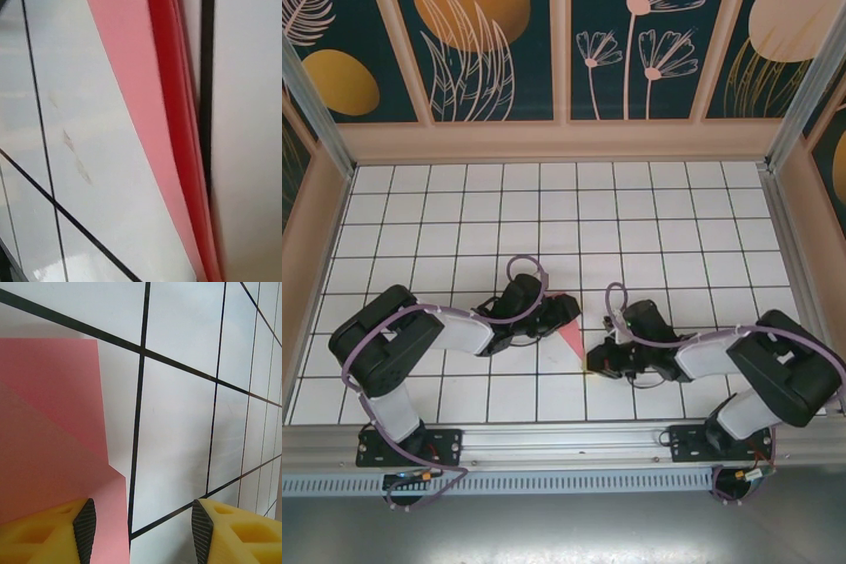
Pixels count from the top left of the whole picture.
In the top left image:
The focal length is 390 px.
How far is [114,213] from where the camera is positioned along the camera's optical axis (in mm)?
123

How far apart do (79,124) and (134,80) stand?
1.77 inches

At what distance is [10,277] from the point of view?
1.108ft

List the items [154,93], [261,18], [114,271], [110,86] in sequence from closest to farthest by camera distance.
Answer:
[261,18]
[154,93]
[110,86]
[114,271]

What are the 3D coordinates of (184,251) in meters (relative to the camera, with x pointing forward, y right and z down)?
(0.093, 0.011, 0.027)

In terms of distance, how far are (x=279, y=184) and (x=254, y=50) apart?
0.022 meters

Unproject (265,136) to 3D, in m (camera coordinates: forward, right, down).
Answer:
(0.064, 0.021, -0.001)

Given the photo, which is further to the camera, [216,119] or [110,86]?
[110,86]

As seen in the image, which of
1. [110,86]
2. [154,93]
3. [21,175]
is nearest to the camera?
[154,93]

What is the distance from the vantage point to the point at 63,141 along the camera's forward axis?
14.7cm

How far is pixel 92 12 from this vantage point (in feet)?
0.328

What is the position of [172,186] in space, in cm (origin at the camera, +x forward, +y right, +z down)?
(8.7, 0.7, 1.0)

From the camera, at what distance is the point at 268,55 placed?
0.060m

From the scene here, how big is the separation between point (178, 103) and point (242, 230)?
0.028m

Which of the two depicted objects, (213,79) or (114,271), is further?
(114,271)

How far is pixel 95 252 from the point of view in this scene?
0.146 metres

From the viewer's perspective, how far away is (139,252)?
11.4 cm

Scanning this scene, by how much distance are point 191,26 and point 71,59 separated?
0.059m

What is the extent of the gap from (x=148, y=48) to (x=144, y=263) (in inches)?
2.49

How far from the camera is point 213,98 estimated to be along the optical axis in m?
0.073

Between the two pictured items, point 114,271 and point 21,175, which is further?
point 21,175

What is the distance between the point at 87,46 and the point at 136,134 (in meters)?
0.031

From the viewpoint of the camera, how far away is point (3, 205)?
0.285 m
